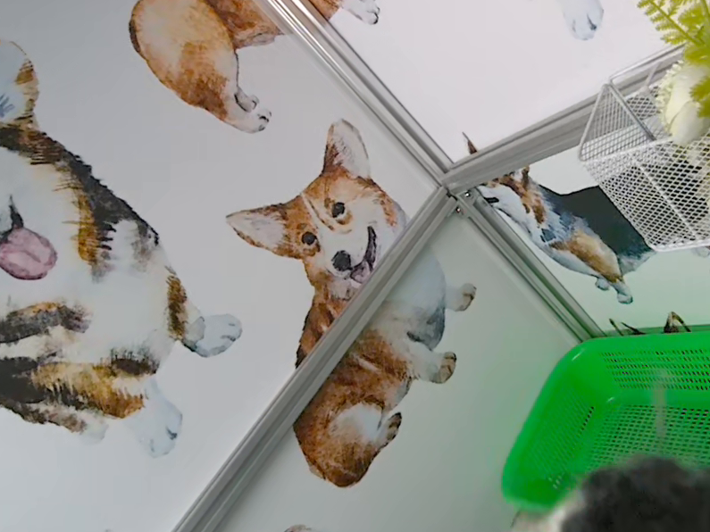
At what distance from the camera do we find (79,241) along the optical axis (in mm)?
739

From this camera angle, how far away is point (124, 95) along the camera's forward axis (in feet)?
2.522

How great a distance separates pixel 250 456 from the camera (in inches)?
29.94

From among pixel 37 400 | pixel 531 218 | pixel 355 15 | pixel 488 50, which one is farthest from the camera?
pixel 531 218

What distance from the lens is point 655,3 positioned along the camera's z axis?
33.6cm

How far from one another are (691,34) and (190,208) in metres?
0.596

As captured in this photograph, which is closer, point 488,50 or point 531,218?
point 488,50

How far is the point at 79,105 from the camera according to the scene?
752mm

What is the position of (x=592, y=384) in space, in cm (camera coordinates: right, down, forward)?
(37.8, 17.9, 90.3)

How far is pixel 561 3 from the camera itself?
536 mm

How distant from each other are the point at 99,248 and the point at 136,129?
13.1 cm

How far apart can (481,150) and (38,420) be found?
560 mm

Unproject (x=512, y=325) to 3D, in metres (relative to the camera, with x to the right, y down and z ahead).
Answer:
(0.249, 0.088, 0.920)

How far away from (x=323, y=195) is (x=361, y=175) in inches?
2.39

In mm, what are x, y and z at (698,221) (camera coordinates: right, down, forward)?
(266, -32, 416)

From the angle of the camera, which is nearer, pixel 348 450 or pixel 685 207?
pixel 685 207

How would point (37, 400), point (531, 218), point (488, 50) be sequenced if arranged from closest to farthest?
point (488, 50) < point (37, 400) < point (531, 218)

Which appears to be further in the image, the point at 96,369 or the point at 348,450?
the point at 348,450

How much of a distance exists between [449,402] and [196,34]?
55.5cm

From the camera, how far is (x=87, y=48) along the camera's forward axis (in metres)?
0.762

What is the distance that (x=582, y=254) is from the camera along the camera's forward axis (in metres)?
0.809

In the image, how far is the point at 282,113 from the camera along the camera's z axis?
0.828 metres

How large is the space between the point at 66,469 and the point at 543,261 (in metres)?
0.625
